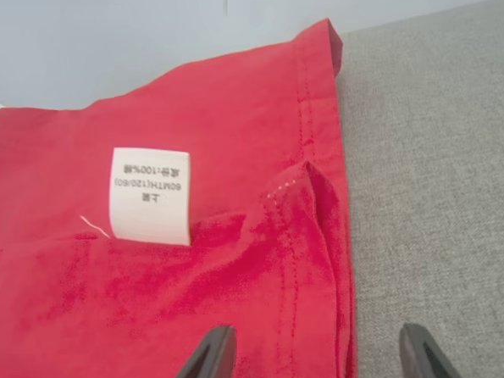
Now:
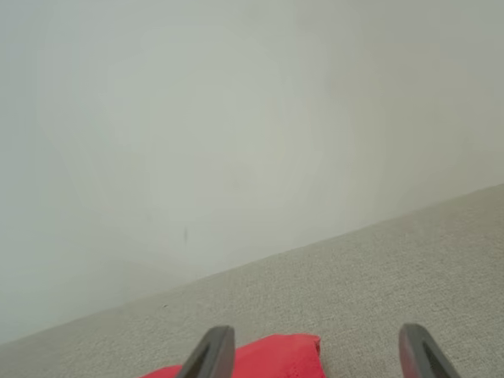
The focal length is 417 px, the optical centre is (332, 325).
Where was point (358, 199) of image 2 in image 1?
out of view
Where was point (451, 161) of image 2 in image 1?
out of view
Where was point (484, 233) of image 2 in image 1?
out of view
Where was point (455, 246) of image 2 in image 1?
out of view
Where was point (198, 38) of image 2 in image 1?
out of view
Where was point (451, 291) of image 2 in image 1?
out of view
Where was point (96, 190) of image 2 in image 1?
out of view
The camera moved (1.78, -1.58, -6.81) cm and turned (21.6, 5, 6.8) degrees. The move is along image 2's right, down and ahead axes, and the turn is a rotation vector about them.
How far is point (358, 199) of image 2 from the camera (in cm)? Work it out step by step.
In image 1: out of view, so can't triangulate
Depth ≈ 51.1 cm
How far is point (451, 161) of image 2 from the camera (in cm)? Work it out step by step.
In image 1: out of view, so can't triangulate
Depth ≈ 50.1 cm
